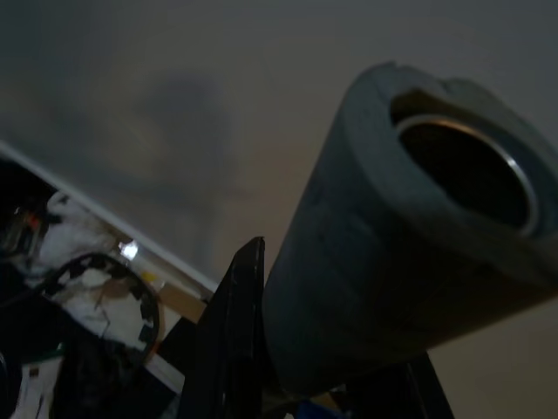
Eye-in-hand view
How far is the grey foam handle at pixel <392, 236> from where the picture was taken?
It's 40 mm away.
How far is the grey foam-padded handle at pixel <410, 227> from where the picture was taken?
It's 39 mm away.
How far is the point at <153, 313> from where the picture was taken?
It's 676 mm away.
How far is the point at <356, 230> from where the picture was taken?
It's 43 mm away.
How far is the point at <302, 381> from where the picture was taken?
It's 68 mm away.
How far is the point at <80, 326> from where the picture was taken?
It's 651 mm away.
